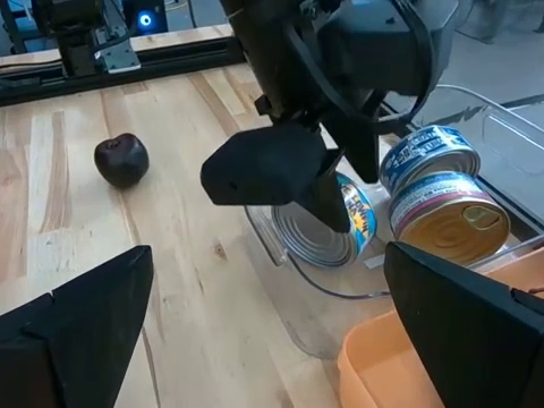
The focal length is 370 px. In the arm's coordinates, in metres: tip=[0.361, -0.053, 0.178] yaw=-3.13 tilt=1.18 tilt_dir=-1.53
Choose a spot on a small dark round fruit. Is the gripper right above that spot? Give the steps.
Small dark round fruit: at (120, 153)
Where the gripper would land: below the image
Offset right in the image ~ -0.146 m
Offset up in the image ~ 0.246 m
Image right, in the arm's axes = (cos(yaw), sin(yaw)) = (cos(-3.13), sin(-3.13)) = (-1.000, -0.012)
Image up, in the arm's axes = (-sin(yaw), cos(yaw)) = (0.012, -1.000)
Move = offset right * image right + offset up * image up = -0.146 * (-1.000, -0.012) + 0.246 * (0.012, -1.000) = (0.149, -0.244) m
Target = tip + move = (0.361, -0.053) + (0.149, -0.244) = (0.510, -0.297) m
Length of the move = sqrt(0.149**2 + (-0.244)**2) = 0.286 m
Lined up (within 0.02 m)? 0.286 >= 0.02, so no
